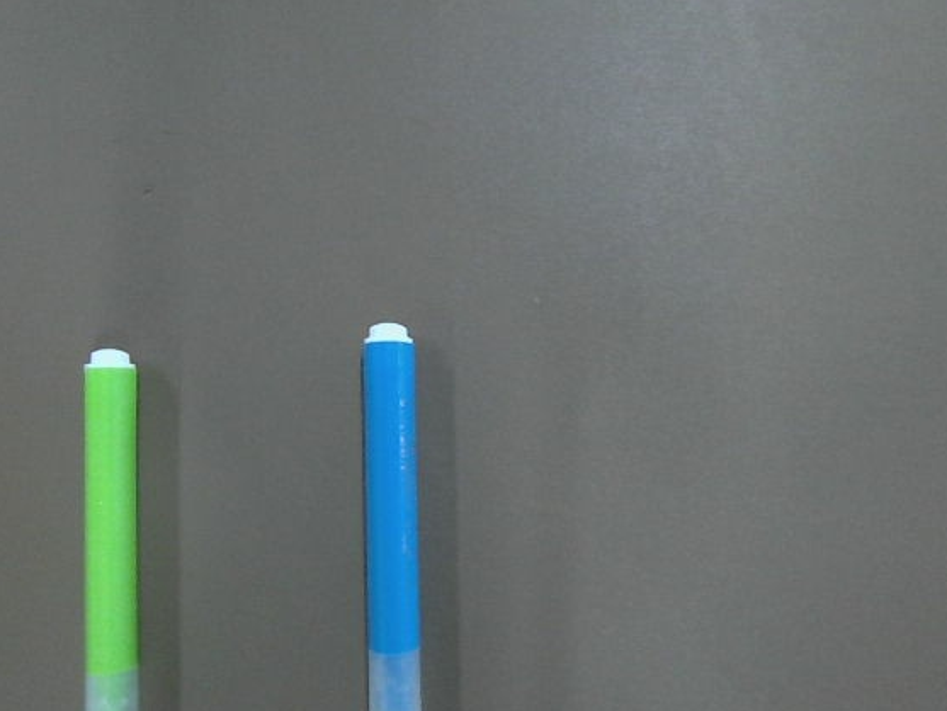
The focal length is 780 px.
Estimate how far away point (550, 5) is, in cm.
26.3
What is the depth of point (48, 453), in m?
0.256
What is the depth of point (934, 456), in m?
0.241
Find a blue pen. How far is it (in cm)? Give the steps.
Position in the image: (390, 346)
Endpoints: (367, 541), (417, 540)
Size in the image = sqrt((417 - 367)^2 + (541 - 540)^2) = 50 px
Real size: about 1.5 cm
Depth = focal length * real size / size in the image = 780 * 1.5 / 50 = 23.4 cm
